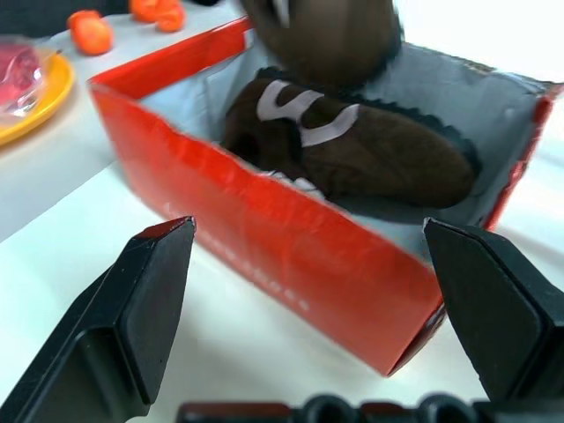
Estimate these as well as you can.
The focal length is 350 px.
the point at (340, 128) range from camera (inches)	7.6
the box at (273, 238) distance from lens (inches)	5.8
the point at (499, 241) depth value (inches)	3.0
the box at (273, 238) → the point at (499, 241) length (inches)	3.4
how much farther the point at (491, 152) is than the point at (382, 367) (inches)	1.8
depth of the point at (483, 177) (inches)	7.6
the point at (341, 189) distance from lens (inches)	7.9
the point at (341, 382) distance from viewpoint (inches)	6.0
